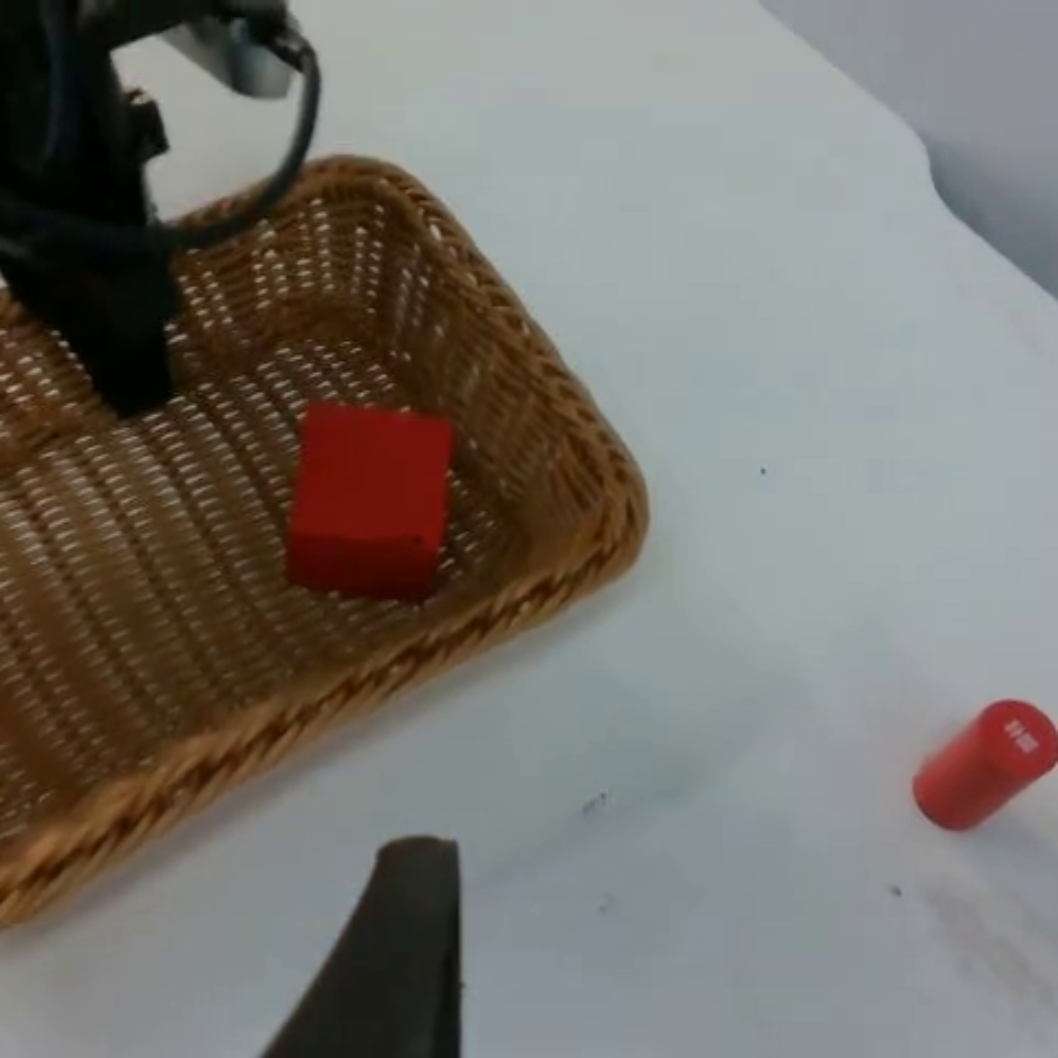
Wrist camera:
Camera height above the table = 47 centimetres.
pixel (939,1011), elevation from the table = 0 centimetres.
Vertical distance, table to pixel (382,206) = 7 centimetres.
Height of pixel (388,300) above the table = 3 centimetres.
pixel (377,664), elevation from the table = 8 centimetres.
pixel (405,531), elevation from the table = 6 centimetres.
